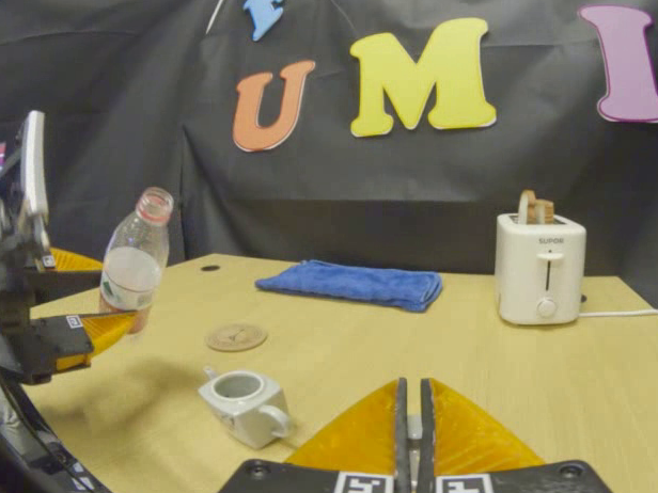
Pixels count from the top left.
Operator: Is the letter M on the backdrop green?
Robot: No, it's yellow.
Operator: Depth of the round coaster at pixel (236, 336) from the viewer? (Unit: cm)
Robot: about 48.6 cm
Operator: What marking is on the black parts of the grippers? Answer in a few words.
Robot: Black-and-white square tags
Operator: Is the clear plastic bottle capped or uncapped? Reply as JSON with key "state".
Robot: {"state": "uncapped"}
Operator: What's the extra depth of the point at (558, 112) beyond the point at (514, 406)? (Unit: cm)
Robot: about 22.0 cm
